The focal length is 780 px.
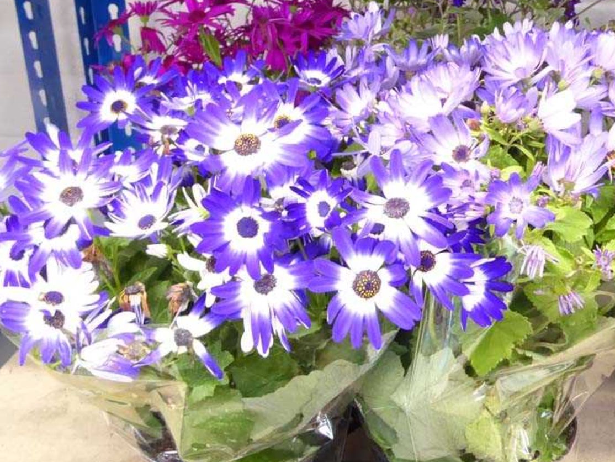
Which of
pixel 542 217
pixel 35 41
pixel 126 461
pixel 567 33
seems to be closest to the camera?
pixel 542 217

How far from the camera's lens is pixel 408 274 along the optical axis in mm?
439

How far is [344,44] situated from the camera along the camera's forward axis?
0.71 metres

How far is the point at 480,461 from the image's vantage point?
0.55 m

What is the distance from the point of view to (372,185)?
1.53ft

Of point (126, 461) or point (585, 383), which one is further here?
point (126, 461)

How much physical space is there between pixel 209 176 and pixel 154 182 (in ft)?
0.20

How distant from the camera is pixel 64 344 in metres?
0.46

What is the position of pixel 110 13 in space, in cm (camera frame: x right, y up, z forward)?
(-28, 31, 116)

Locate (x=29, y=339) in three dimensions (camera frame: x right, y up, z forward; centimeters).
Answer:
(-15, -6, 46)

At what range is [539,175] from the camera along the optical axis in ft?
1.36

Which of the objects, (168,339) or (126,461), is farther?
(126,461)

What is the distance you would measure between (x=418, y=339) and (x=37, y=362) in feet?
0.80

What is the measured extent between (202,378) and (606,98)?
0.31m

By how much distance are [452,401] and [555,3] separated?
0.52 metres

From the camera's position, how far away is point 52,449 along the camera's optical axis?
82 centimetres

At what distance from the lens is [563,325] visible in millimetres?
470

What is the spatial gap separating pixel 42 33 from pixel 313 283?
84 centimetres

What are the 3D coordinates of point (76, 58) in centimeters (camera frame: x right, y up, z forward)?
(-39, 29, 138)

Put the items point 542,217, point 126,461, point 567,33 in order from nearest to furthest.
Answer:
point 542,217, point 567,33, point 126,461

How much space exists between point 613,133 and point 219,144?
223 millimetres

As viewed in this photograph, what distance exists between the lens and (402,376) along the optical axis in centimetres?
52
